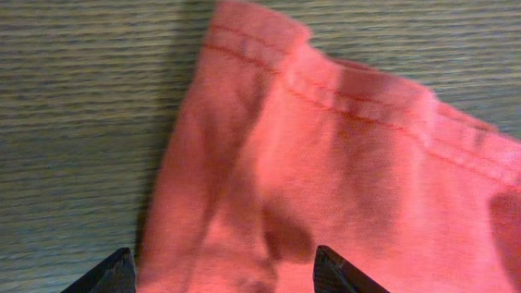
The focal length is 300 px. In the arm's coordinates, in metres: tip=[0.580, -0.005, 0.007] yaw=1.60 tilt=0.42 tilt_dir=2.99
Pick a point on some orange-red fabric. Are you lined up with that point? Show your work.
Orange-red fabric: at (322, 155)
Where the gripper would land: (220, 247)
Offset right in the image ≈ 0.036 m
Offset up in the image ≈ 0.034 m
Image right, in the arm's axes = (cos(yaw), sin(yaw)) = (cos(1.60), sin(1.60)) = (-0.029, 1.000)
Image up, in the arm's axes = (-sin(yaw), cos(yaw)) = (-1.000, -0.029)
Move = offset right × image right + offset up × image up = 0.036 × (-0.029, 1.000) + 0.034 × (-1.000, -0.029) = (-0.035, 0.035) m
New position = tip + move = (0.580, -0.005) + (-0.035, 0.035) = (0.545, 0.030) m
Distance to move = √((-0.035)² + 0.035²) = 0.049 m
Lined up (within 0.02 m)? 0.049 ≥ 0.02, so no
